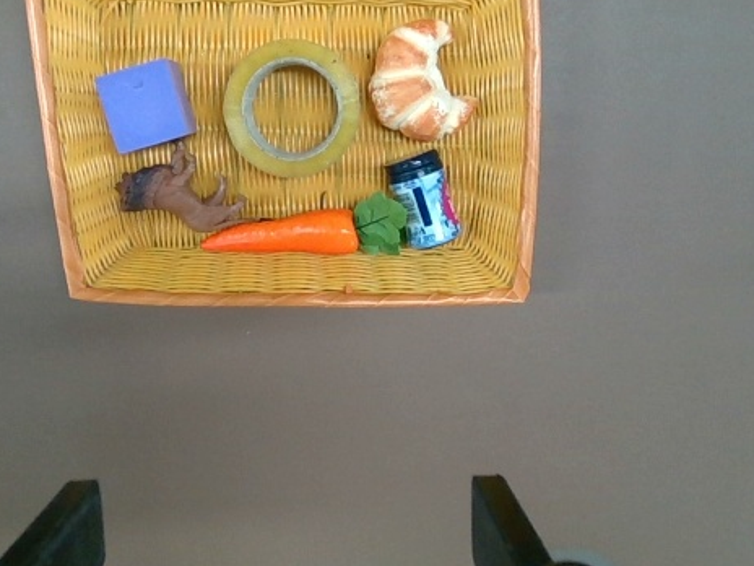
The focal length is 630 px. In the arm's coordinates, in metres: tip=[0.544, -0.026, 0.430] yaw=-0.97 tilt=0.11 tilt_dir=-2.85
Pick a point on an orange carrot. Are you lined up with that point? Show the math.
Orange carrot: at (324, 231)
Going straight down, the gripper lands at: (328, 229)
Gap right in the picture ~ -0.004 m
Gap up in the picture ~ -0.002 m
Picture right, in the arm's axes = (cos(yaw), sin(yaw)) = (cos(-0.97), sin(-0.97)) = (0.565, -0.825)
Picture up, in the arm's axes = (-sin(yaw), cos(yaw)) = (0.825, 0.565)
Move = gap right * picture right + gap up * picture up = -0.004 * (0.565, -0.825) + (-0.002) * (0.825, 0.565) = (-0.004, 0.002) m
Goal = tip + move = (0.544, -0.026) + (-0.004, 0.002) = (0.540, -0.024) m
Distance to move = sqrt((-0.004)**2 + 0.002**2) = 0.004 m
Lined up (within 0.02 m)? 0.004 < 0.02, so yes
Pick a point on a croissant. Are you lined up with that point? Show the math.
Croissant: at (415, 104)
Going straight down, the gripper lands at: (328, 229)
Gap right in the picture ~ 0.072 m
Gap up in the picture ~ 0.105 m
Picture right, in the arm's axes = (cos(yaw), sin(yaw)) = (cos(-0.97), sin(-0.97)) = (0.565, -0.825)
Picture up, in the arm's axes = (-sin(yaw), cos(yaw)) = (0.825, 0.565)
Move = gap right * picture right + gap up * picture up = 0.072 * (0.565, -0.825) + 0.105 * (0.825, 0.565) = (0.127, 0.000) m
Goal = tip + move = (0.544, -0.026) + (0.127, 0.000) = (0.671, -0.026) m
Distance to move = sqrt(0.127**2 + 0.000**2) = 0.127 m
Lined up (within 0.02 m)? 0.127 >= 0.02, so no
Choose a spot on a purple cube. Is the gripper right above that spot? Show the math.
Purple cube: at (148, 108)
Going straight down, the gripper lands at: (328, 229)
Gap right in the picture ~ -0.139 m
Gap up in the picture ~ 0.104 m
Picture right, in the arm's axes = (cos(yaw), sin(yaw)) = (cos(-0.97), sin(-0.97)) = (0.565, -0.825)
Picture up, in the arm's axes = (-sin(yaw), cos(yaw)) = (0.825, 0.565)
Move = gap right * picture right + gap up * picture up = -0.139 * (0.565, -0.825) + 0.104 * (0.825, 0.565) = (0.007, 0.173) m
Goal = tip + move = (0.544, -0.026) + (0.007, 0.173) = (0.551, 0.147) m
Distance to move = sqrt(0.007**2 + 0.173**2) = 0.173 m
Lined up (within 0.02 m)? 0.173 >= 0.02, so no
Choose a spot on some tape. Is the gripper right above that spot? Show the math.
Tape: at (285, 52)
Going straight down, the gripper lands at: (328, 229)
Gap right in the picture ~ -0.035 m
Gap up in the picture ~ 0.147 m
Picture right, in the arm's axes = (cos(yaw), sin(yaw)) = (cos(-0.97), sin(-0.97)) = (0.565, -0.825)
Picture up, in the arm's axes = (-sin(yaw), cos(yaw)) = (0.825, 0.565)
Move = gap right * picture right + gap up * picture up = -0.035 * (0.565, -0.825) + 0.147 * (0.825, 0.565) = (0.101, 0.112) m
Goal = tip + move = (0.544, -0.026) + (0.101, 0.112) = (0.645, 0.086) m
Distance to move = sqrt(0.101**2 + 0.112**2) = 0.151 m
Lined up (within 0.02 m)? 0.151 >= 0.02, so no
